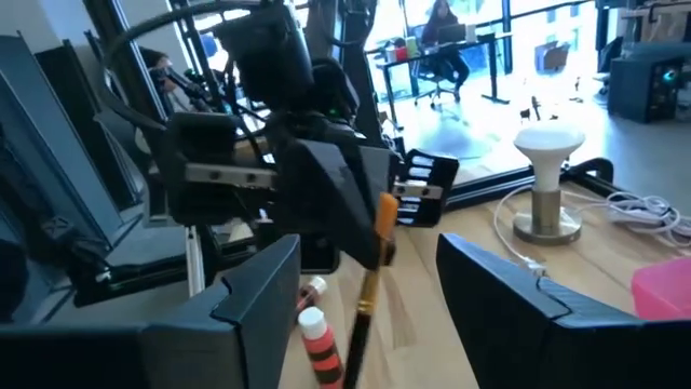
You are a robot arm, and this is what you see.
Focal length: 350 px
closest to fingertips? the white cap at (310, 318) / the thin paintbrush
Options: the thin paintbrush | the white cap
Answer: the thin paintbrush
